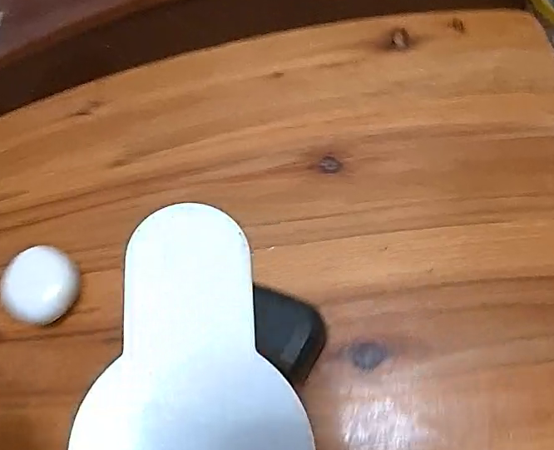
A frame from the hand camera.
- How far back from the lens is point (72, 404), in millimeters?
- about 264mm
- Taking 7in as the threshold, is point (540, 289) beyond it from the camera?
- yes
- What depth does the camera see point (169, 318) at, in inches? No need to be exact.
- about 4in
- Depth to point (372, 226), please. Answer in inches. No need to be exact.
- about 11in
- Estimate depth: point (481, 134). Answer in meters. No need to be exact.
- about 0.29m
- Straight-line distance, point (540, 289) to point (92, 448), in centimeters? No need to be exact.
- about 23cm
